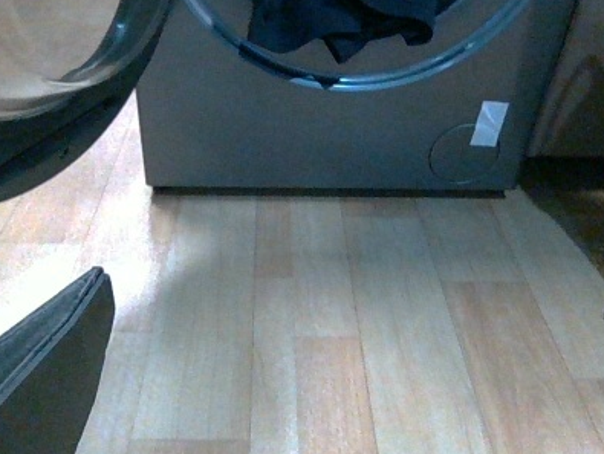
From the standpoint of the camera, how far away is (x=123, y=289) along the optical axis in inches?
33.22

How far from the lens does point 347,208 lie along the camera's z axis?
1012mm

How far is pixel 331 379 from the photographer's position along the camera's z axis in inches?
29.66

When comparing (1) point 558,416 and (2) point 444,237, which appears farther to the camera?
(2) point 444,237

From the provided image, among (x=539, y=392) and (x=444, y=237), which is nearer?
(x=539, y=392)

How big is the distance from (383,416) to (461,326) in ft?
0.61

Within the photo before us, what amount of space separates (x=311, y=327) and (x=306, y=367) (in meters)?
0.06

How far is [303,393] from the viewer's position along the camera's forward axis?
734 mm

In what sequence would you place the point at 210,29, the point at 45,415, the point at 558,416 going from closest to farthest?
the point at 45,415 → the point at 558,416 → the point at 210,29

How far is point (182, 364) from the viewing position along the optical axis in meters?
0.75

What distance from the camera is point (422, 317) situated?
839mm

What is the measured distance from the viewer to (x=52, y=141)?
0.65 meters

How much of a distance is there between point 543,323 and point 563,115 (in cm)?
39.4

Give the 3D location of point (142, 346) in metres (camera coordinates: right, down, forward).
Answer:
(-0.199, 0.148, 0.772)

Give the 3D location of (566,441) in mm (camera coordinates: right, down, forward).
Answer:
(294, 237, 696)

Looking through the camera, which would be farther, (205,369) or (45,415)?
(205,369)

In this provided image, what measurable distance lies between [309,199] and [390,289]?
22.9cm

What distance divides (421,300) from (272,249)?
0.744 feet

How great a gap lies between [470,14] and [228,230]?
48.2cm

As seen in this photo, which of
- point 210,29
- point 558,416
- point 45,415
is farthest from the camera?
point 210,29

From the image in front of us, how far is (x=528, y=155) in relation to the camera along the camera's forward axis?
1.09 meters

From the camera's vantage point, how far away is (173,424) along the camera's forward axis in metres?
0.69

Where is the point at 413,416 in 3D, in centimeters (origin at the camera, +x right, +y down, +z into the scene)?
(12.8, 21.6, 71.8)
